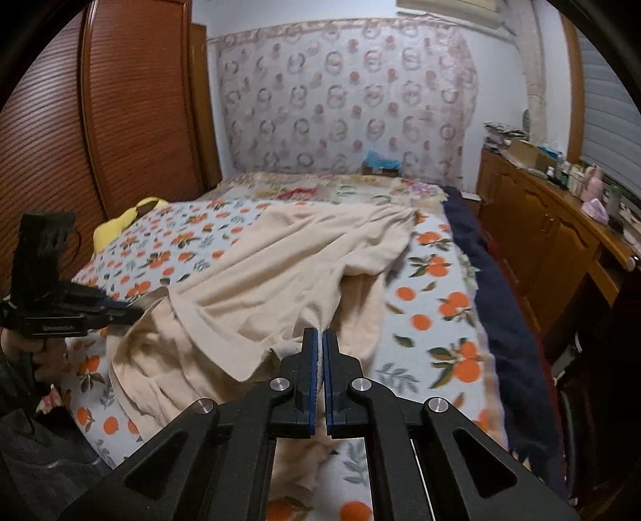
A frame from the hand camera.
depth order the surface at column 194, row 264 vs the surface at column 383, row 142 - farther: the surface at column 383, row 142
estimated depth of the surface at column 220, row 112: 1814 millimetres
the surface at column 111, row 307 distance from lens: 168 millimetres
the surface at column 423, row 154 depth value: 1708 millimetres
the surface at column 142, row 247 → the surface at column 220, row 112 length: 2108 millimetres
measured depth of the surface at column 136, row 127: 749 millimetres
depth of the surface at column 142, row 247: 375 millimetres
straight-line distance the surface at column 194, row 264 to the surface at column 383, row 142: 1914 millimetres
